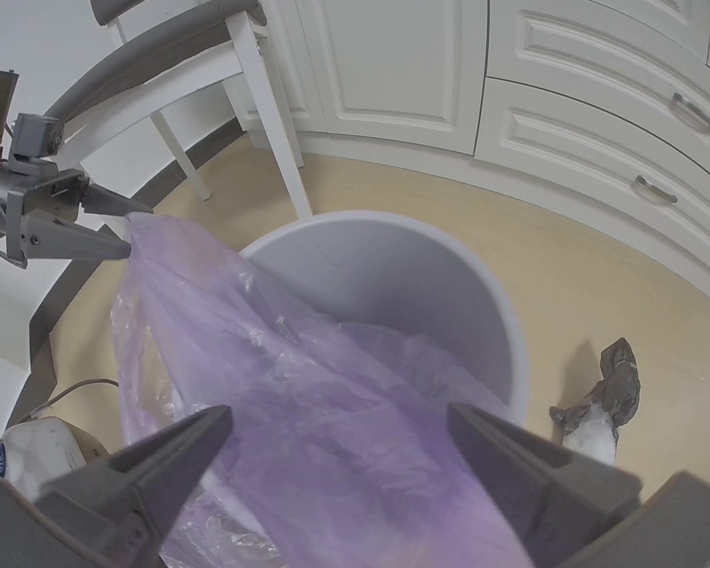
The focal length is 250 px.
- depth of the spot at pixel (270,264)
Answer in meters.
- 0.212 m
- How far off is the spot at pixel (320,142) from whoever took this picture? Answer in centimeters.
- 70.1 cm
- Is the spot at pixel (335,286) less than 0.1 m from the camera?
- Nope
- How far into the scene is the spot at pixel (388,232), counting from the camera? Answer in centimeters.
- 20.1 cm
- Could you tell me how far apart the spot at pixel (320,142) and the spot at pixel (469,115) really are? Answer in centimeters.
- 44.6 cm
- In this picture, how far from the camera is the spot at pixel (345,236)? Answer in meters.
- 0.215 m
